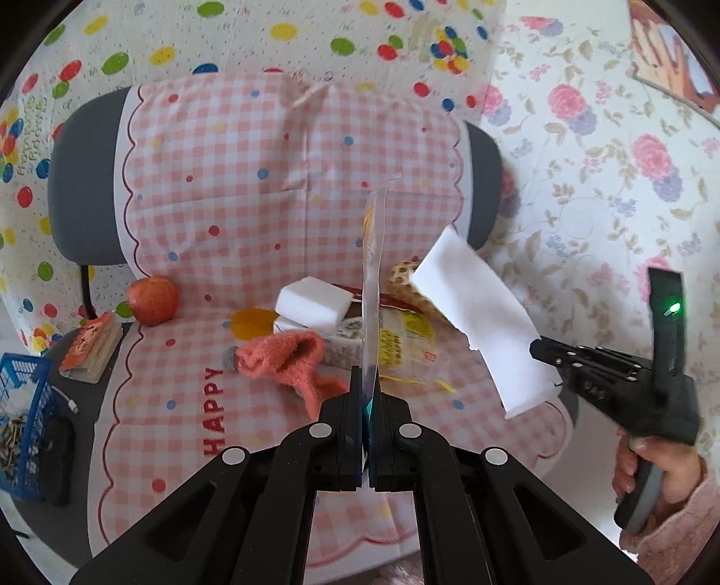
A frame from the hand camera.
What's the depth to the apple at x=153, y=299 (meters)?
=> The apple at x=153, y=299 sits about 0.304 m away.
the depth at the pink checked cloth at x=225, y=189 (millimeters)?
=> That's 301 mm.
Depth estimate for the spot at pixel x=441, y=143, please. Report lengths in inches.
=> It's about 16.0 in away.
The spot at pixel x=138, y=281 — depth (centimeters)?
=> Approximately 29.9 cm.
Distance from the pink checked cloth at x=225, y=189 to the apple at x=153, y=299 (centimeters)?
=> Straight line: 18.0 cm.
